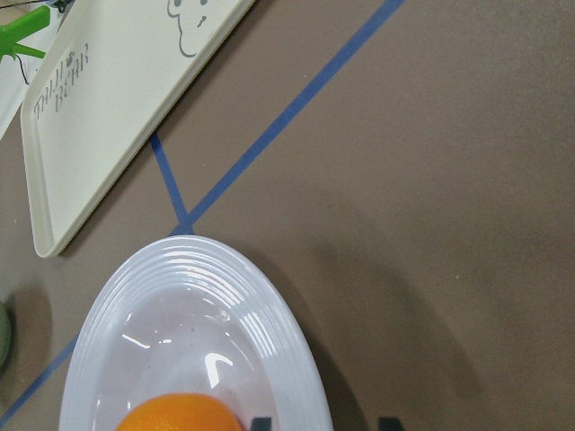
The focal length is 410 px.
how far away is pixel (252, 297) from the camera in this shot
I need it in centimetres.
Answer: Roughly 19.9 centimetres.
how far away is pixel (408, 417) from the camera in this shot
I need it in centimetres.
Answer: Roughly 17.3 centimetres.
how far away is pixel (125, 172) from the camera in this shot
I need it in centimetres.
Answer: Roughly 35.8 centimetres.
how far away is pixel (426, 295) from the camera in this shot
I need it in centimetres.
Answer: Roughly 17.8 centimetres.
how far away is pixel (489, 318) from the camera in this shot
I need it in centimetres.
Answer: Roughly 16.1 centimetres.
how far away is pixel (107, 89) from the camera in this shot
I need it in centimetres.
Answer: Roughly 40.8 centimetres.
